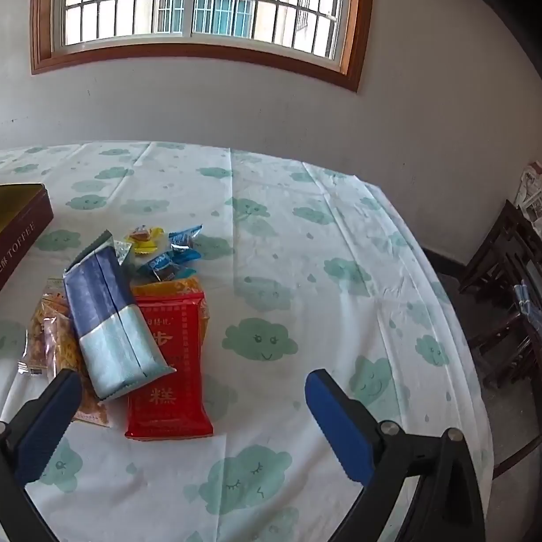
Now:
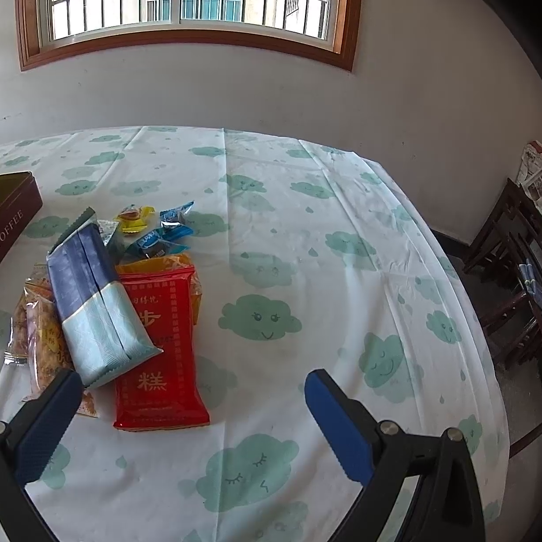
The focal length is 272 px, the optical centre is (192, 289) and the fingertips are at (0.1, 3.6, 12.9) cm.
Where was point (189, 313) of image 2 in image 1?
[197, 335]
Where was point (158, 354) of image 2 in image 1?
[171, 373]
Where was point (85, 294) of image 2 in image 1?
[103, 314]
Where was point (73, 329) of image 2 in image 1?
[90, 345]
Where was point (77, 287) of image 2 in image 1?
[95, 307]
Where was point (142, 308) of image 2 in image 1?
[155, 329]
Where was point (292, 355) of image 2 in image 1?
[288, 374]
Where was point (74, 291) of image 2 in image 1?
[92, 310]
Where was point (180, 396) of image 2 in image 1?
[187, 410]
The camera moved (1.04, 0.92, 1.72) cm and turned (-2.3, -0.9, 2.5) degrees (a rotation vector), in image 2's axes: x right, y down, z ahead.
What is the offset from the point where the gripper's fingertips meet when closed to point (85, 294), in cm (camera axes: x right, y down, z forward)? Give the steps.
In image 1: (103, 314)
Lens distortion: too large to triangulate
Estimated depth ≈ 16.5 cm
Right of the camera ≈ -6.9 cm
Down from the camera ≈ 0.3 cm
Offset = (right, down, depth) - fingertips = (-6.9, 0.3, 16.5) - (0.1, 3.6, 12.9) = (-7.0, -3.3, 3.6) cm
Is that point where the fingertips would close? no
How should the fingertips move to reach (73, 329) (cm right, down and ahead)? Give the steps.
In image 1: (90, 345)
Lens distortion: too large to triangulate
Estimated depth ≈ 16.2 cm
Right of the camera ≈ -7.7 cm
Down from the camera ≈ 2.5 cm
Offset = (right, down, depth) - fingertips = (-7.7, 2.5, 16.2) - (0.1, 3.6, 12.9) = (-7.8, -1.1, 3.3) cm
Is that point where the fingertips would close? no
